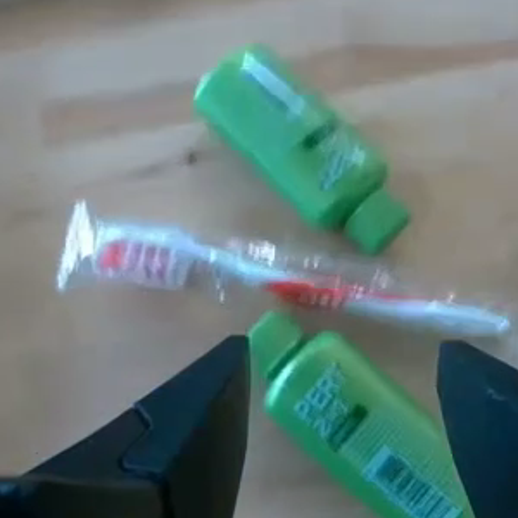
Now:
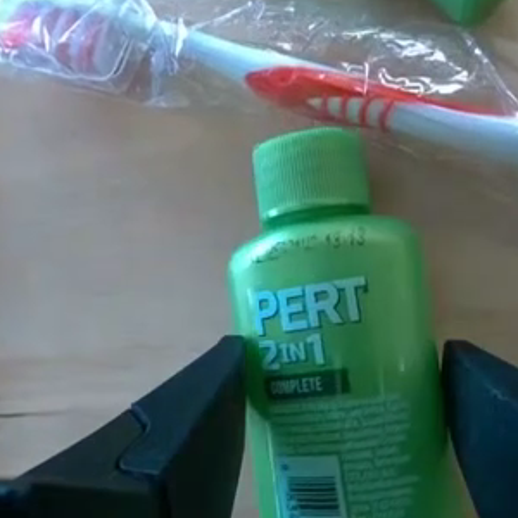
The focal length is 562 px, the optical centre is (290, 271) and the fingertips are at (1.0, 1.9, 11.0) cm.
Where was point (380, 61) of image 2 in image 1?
[335, 275]
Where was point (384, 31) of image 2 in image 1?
[335, 260]
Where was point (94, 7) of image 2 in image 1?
[166, 246]
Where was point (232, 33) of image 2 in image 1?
[250, 261]
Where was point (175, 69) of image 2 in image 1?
[216, 281]
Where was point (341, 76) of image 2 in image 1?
[314, 283]
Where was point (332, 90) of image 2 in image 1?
[312, 291]
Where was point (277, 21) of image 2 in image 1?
[275, 254]
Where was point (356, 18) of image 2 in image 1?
[318, 252]
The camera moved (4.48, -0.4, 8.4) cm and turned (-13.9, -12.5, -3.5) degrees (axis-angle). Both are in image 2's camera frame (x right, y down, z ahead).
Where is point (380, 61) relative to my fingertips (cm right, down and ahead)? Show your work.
Match in image 1: (335, 275)
Lens distortion: small
Without the rotation = (335, 275) rotated by (13.9, 12.5, 3.5) degrees = (470, 140)
Disparity in x = 470 − 380 = 90 px
Pixels from centre = 470 − 290 = 180 px
Depth = (focal length × move right − pixels from centre × move ahead) / disparity = (562 × 4.48 − 180 × 8.4) / 90 = (2517.76 − 1512) / 90 = 1005.76 / 90 = 11.2 cm
Right of the camera = (x − centre x) × depth / focal length = (380 − 290) × 11.2 / 562 = 1.8 cm
Down from the camera = (y − centre y) × depth / focal length = (61 − 271) × 11.2 / 562 = -4.2 cm
Offset = (right, down, depth) − fingertips = (1.8, -4.2, 11.2) − (1.0, 1.9, 11.0) = (0.8, -6.1, 0.2) cm
Would the fingertips close on that exact spot? no
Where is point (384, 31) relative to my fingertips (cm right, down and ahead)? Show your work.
Match in image 1: (335, 260)
Lens distortion: small
Without the rotation = (335, 260) rotated by (13.9, 12.5, 3.5) degrees = (472, 123)
Disparity in y = 123 − 31 = 92 px
Pixels from centre = 123 − 271 = -148 px
Depth = (focal length × move down − pixels from centre × move ahead) / disparity = (562 × (-0.4) − (-148) × 8.4) / 92 = (-224.8 − (-1243.2)) / 92 = 1018.4 / 92 = 11.1 cm
Right of the camera = (x − centre x) × depth / focal length = (384 − 290) × 11.1 / 562 = 1.9 cm
Down from the camera = (y − centre y) × depth / focal length = (31 − 271) × 11.1 / 562 = -4.7 cm
Offset = (right, down, depth) − fingertips = (1.9, -4.7, 11.1) − (1.0, 1.9, 11.0) = (0.9, -6.6, 0.1) cm
Would the fingertips close on that exact spot? no
